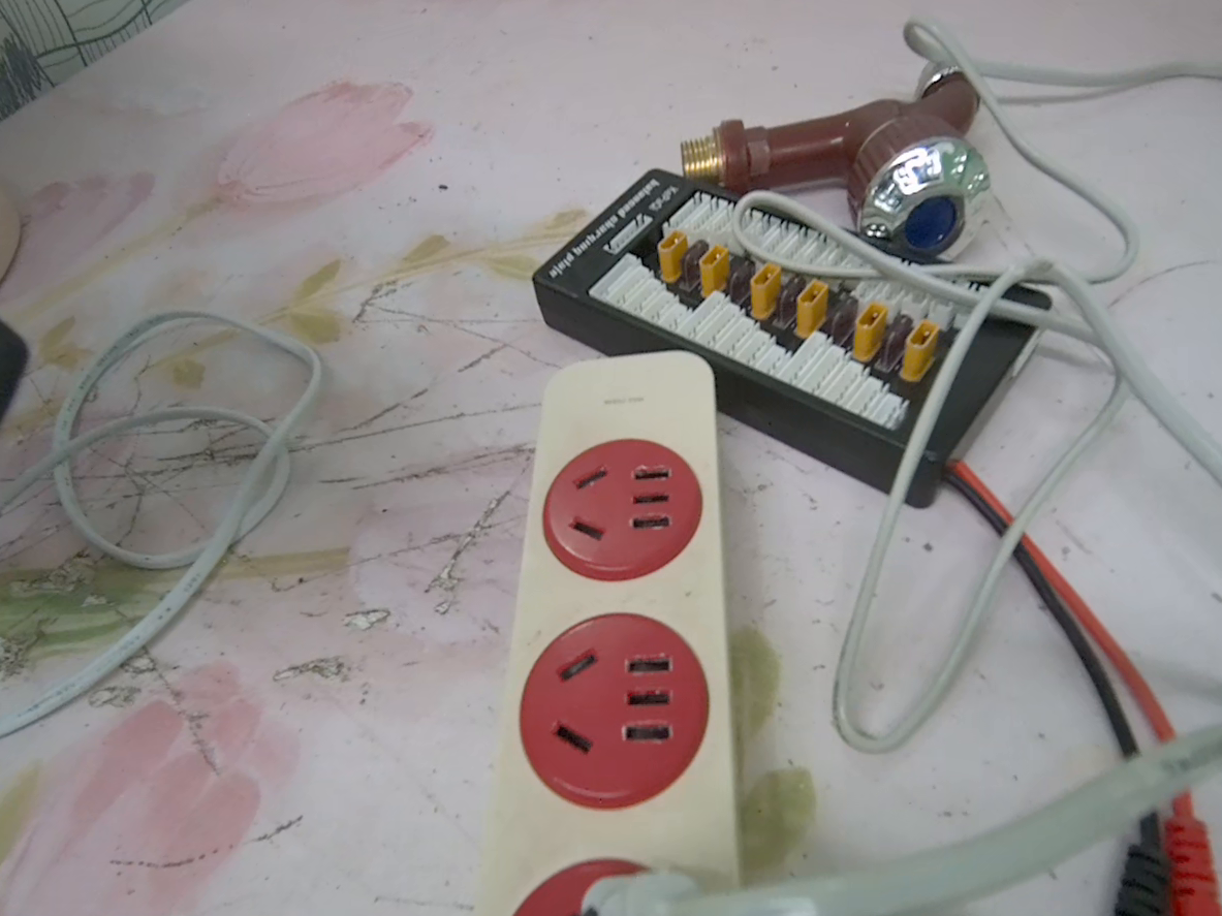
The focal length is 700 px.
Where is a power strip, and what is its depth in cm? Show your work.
Position in the image: (618, 795)
Endpoints: (498, 751), (734, 782)
Size in the image = sqrt((734 - 498)^2 + (782 - 751)^2) = 238 px
Actual size ≈ 4.6 cm
Distance = focal length * actual size / size in the image = 700 * 4.6 / 238 = 13.5 cm
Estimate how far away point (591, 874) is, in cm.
11.8
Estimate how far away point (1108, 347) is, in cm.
19.5
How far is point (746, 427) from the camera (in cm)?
20.7
